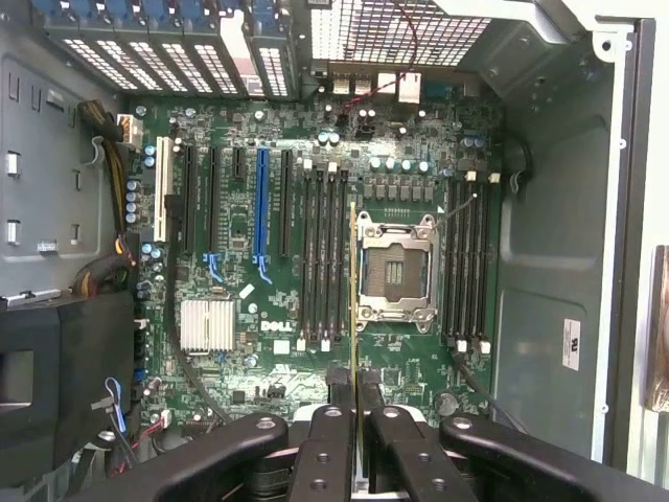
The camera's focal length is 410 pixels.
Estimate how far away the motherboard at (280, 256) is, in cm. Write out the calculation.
Real size ≈ 30.2 cm
Opposite edges: (141, 257), (496, 255)
Apparent size = √((496 - 141)² + (257 - 255)²) = 355 px
Distance = focal length · real size / apparent size = 410 · 30.2 / 355 = 34.9 cm
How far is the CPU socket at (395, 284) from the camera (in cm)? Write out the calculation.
Real size ≈ 8.4 cm
Opposite edges: (394, 321), (398, 224)
Apparent size = √((398 - 394)² + (321 - 224)²) = 97 px
Distance = focal length · real size / apparent size = 410 · 8.4 / 97 = 35.5 cm
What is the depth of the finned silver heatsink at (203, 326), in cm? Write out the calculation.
Real size ≈ 4.5 cm
Opposite edges: (181, 326), (234, 326)
Apparent size = 234 - 181 = 53 px
Distance = focal length · real size / apparent size = 410 · 4.5 / 53 = 34.8 cm
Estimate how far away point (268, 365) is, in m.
0.357
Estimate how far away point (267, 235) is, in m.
0.353
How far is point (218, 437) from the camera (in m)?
0.094
